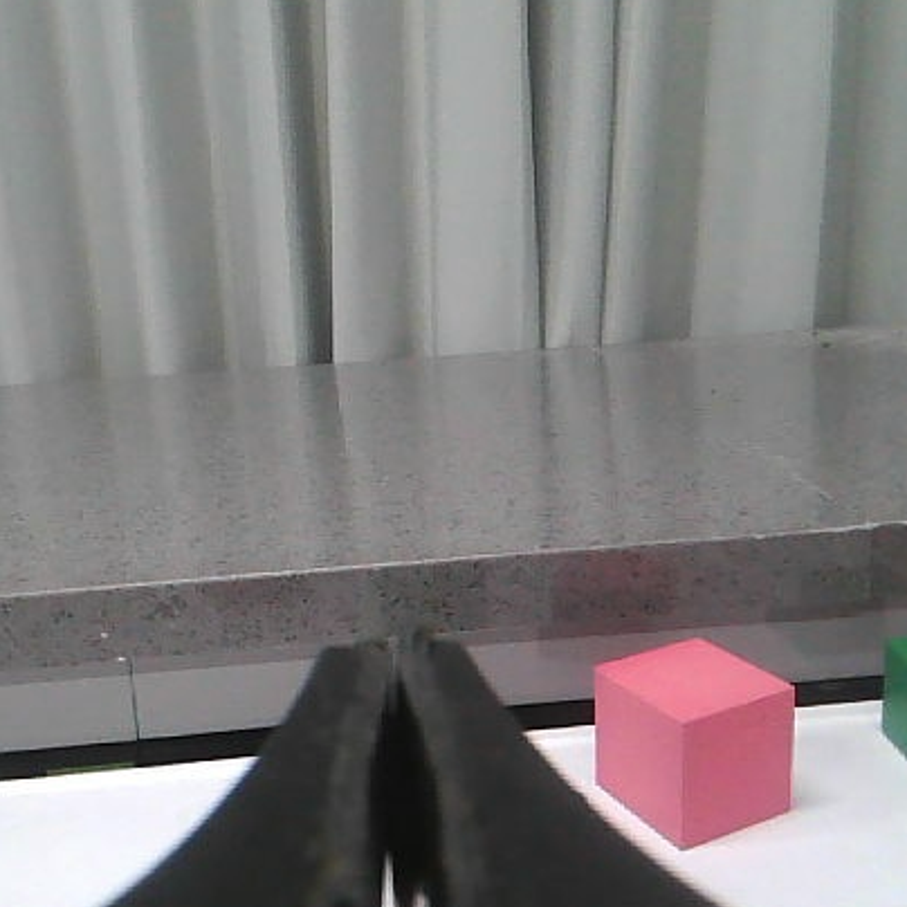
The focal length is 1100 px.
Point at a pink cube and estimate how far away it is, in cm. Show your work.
Position in the image: (697, 741)
Opposite edges: (692, 638), (697, 845)
Size in pixels = √((697 − 692)² + (845 − 638)²) = 207 px
Actual size ≈ 9.2 cm
Depth = focal length × actual size ÷ size in pixels = 1100 × 9.2 ÷ 207 = 48.9 cm
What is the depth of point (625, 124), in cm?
110.4
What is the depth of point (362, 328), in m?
1.15
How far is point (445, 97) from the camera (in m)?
1.09
